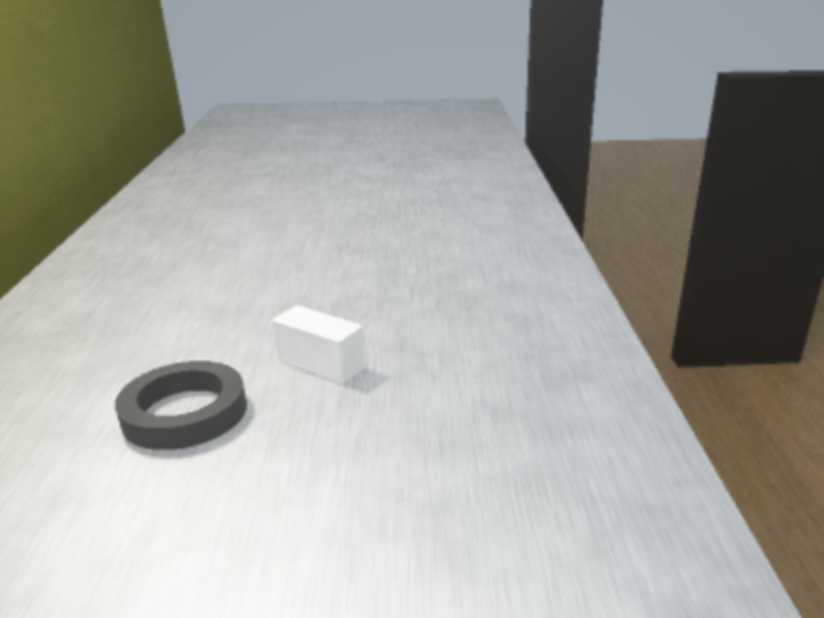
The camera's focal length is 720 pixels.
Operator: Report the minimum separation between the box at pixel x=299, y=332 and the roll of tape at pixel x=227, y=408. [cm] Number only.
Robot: 6.0
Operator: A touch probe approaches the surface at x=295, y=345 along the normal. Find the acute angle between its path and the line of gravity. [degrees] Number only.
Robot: 90
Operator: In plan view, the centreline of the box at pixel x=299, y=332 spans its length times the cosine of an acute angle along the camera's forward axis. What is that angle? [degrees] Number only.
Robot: 54
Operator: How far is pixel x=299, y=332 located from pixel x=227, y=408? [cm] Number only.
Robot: 11.4
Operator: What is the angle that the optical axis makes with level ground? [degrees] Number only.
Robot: 27
